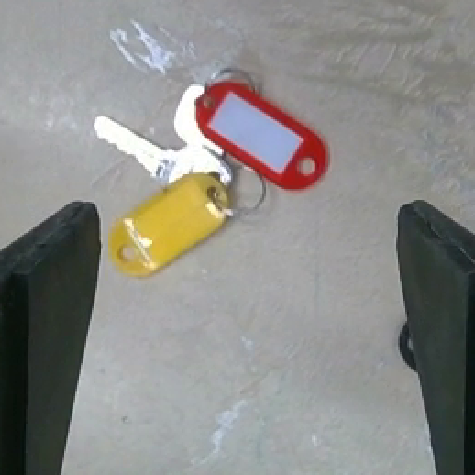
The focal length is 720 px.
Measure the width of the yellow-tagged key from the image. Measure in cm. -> 2 cm.
